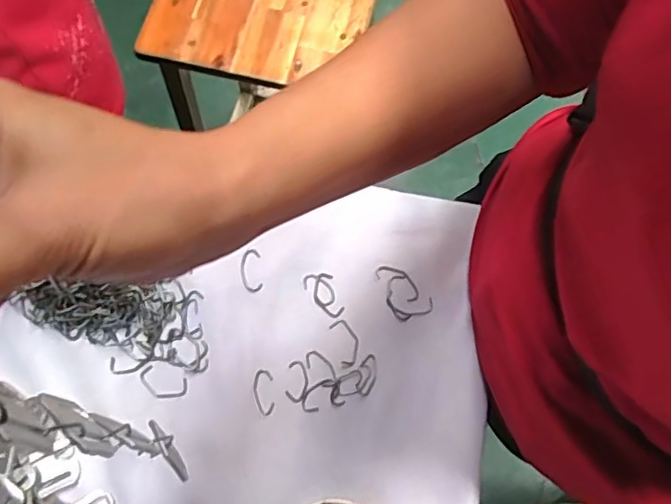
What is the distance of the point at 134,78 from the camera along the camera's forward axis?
145.6 centimetres

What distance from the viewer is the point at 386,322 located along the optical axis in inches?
19.14

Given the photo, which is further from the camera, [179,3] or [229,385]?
[179,3]

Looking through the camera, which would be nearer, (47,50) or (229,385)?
(229,385)

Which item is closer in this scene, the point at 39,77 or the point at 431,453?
the point at 431,453

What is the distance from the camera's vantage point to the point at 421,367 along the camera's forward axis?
18.65 inches

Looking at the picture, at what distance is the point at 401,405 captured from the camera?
46.6cm

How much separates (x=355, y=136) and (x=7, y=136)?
4.85 inches

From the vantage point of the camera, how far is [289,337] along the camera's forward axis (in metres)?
0.48

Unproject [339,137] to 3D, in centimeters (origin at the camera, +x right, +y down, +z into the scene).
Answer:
(0.2, -4.5, 22.2)

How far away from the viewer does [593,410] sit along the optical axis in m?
0.34

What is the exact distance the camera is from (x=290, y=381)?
1.541 feet

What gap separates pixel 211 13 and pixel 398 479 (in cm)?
66.8

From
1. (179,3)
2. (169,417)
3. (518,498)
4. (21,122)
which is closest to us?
(21,122)

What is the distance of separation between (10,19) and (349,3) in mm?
478

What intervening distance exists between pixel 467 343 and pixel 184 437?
24.0cm

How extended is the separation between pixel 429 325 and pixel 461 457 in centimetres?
10.8

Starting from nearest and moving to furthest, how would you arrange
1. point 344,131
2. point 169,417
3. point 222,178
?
point 222,178, point 344,131, point 169,417

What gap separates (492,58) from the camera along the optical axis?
266 mm

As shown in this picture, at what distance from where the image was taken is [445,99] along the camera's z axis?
258 millimetres

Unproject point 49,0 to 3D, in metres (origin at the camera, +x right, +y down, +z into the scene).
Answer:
(-0.258, -0.227, 0.514)

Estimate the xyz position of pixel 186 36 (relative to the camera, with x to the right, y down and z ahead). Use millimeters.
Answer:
(-209, -301, 797)

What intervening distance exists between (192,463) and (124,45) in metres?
1.38
